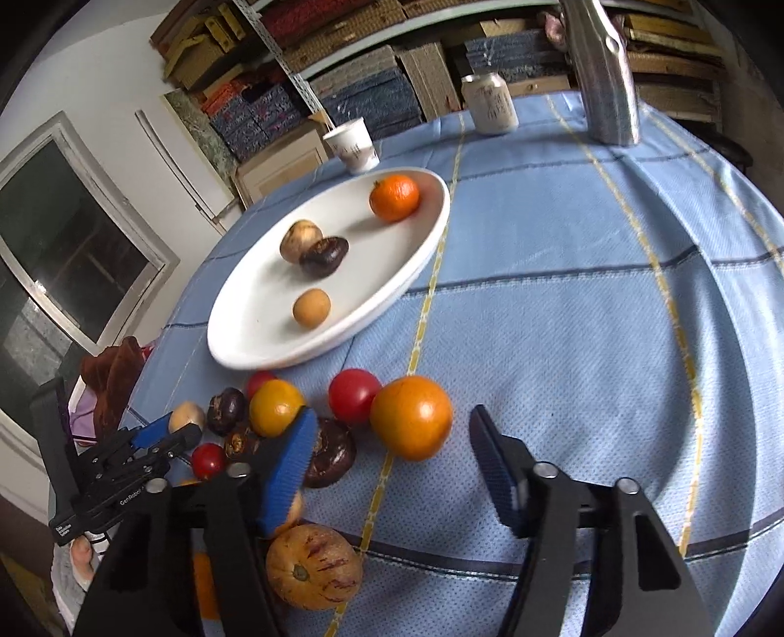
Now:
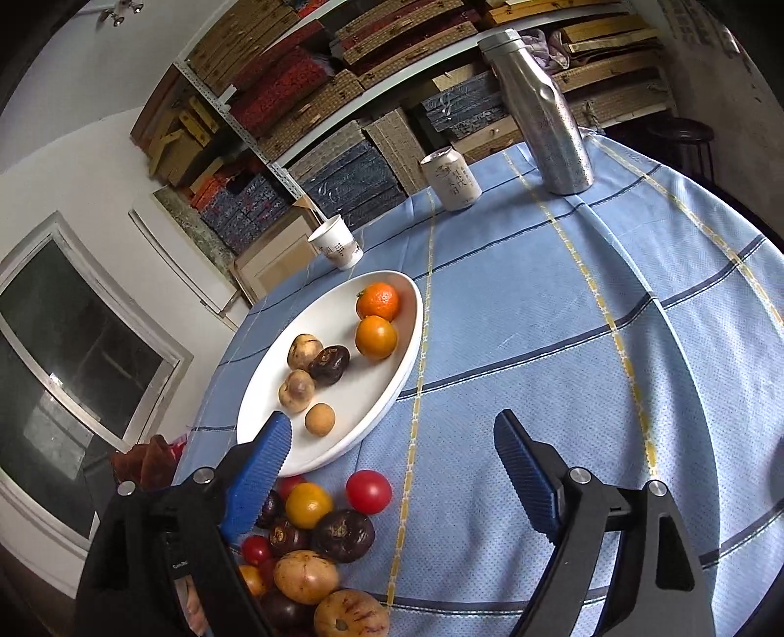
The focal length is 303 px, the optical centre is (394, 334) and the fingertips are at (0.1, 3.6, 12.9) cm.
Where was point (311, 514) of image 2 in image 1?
[279, 418]
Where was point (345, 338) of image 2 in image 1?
[347, 230]
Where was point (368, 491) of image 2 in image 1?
[355, 395]
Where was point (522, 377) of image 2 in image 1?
[556, 292]
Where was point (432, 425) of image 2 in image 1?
[444, 328]
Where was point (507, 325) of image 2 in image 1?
[540, 240]
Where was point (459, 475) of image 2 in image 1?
[473, 390]
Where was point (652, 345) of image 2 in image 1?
[699, 293]
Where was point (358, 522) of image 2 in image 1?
[338, 435]
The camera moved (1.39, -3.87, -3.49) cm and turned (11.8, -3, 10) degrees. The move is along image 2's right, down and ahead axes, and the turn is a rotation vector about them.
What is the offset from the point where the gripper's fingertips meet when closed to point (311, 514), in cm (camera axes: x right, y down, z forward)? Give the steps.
Match in image 1: (279, 418)
Lens distortion: too large to triangulate
Estimated depth ≈ 18.2 cm
Right of the camera ≈ -5.8 cm
Down from the camera ≈ 12.8 cm
From the fingertips = (right, down, depth) - fingertips = (-5.8, 12.8, 18.2) - (0.1, 3.6, 12.9) = (-5.9, 9.2, 5.3) cm
Would closing now pinch that exact spot? no
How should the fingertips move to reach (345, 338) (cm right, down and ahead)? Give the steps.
Match in image 1: (347, 230)
Lens distortion: too large to triangulate
Estimated depth ≈ 35.3 cm
Right of the camera = (x - centre x) × depth / focal length = (345 - 394) × 35.3 / 303 = -5.7 cm
Down from the camera = (y - centre y) × depth / focal length = (338 - 334) × 35.3 / 303 = 0.5 cm
From the fingertips = (right, down, depth) - fingertips = (-5.7, 0.5, 35.3) - (0.1, 3.6, 12.9) = (-5.8, -3.1, 22.4) cm
Would closing now pinch that exact spot? no
